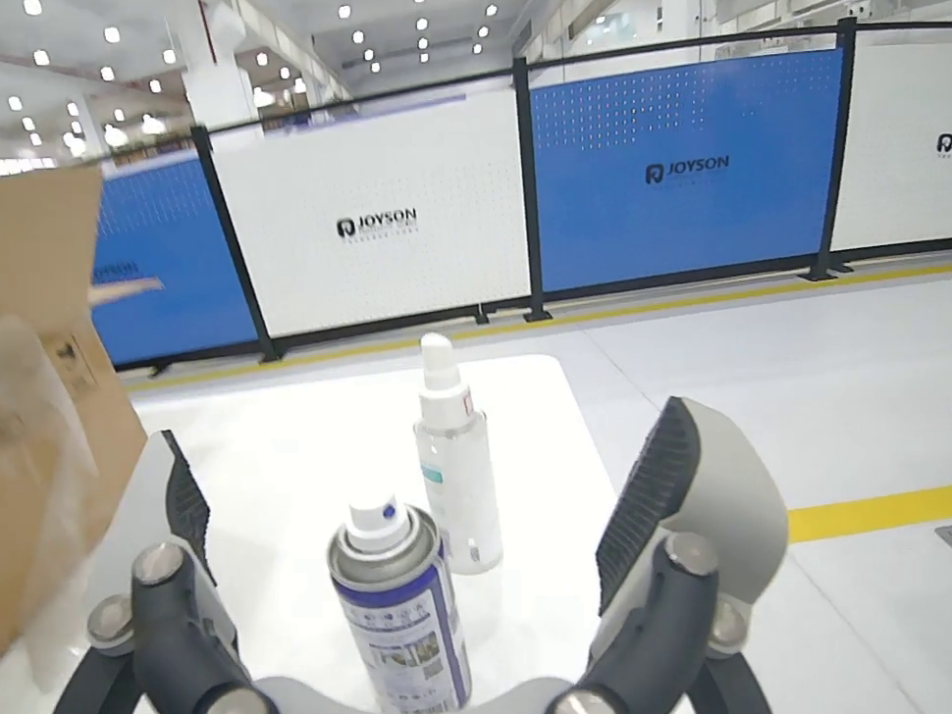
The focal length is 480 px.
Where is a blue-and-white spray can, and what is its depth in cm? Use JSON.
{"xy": [400, 609], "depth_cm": 16.6}
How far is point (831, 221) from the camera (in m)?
2.237
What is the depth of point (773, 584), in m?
0.904
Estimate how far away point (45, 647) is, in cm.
29.2
